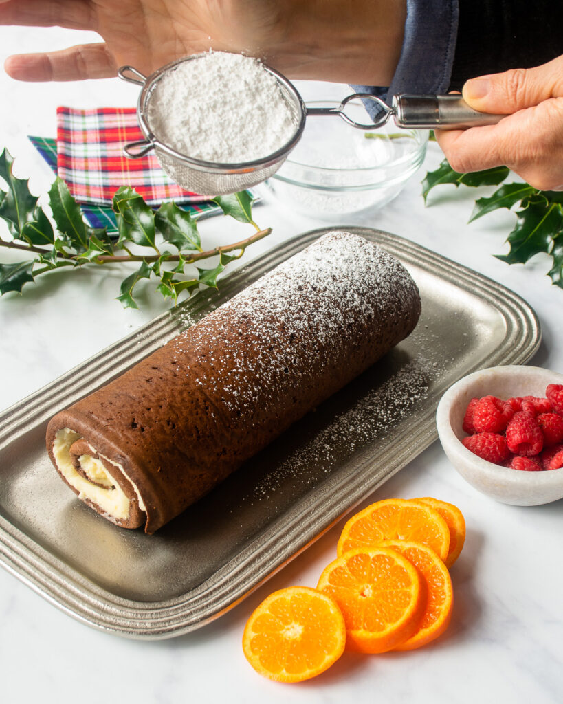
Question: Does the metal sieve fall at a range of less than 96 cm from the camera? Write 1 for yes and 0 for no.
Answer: 1

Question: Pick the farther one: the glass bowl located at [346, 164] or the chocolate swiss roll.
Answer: The glass bowl is more distant.

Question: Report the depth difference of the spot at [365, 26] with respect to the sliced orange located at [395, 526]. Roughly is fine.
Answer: by 15 cm

